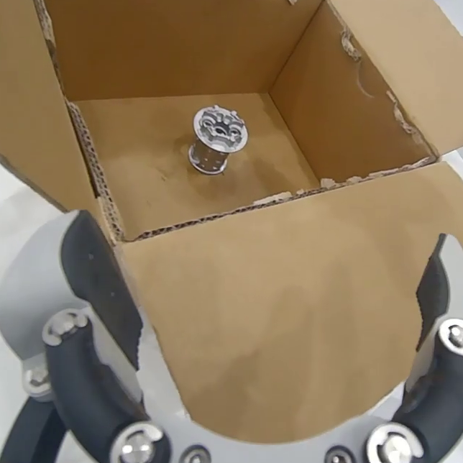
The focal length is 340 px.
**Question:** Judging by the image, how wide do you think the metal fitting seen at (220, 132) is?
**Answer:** 5.2 centimeters.

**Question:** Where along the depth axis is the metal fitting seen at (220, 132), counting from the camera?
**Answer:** 35.4 centimeters.

